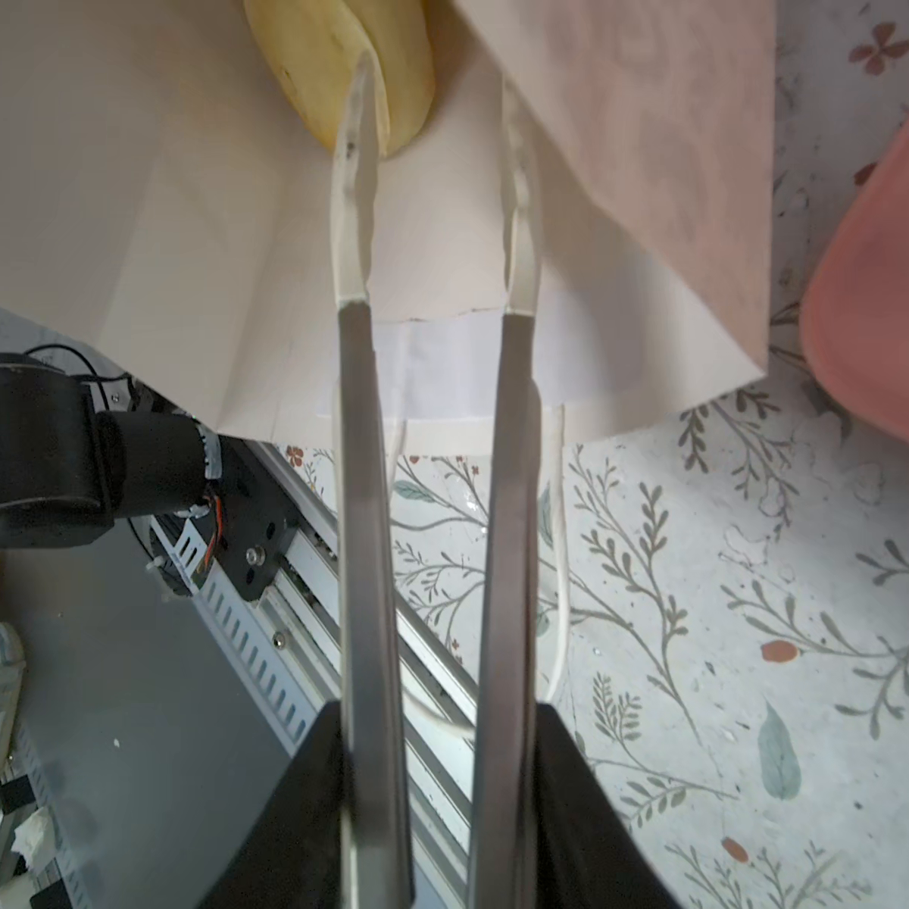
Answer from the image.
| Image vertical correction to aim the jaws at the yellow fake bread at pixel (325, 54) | up |
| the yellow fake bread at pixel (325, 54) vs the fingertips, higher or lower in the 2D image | higher |
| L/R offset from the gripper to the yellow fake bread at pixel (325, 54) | 3.3 cm to the left |
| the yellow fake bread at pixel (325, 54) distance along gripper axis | 12.4 cm |
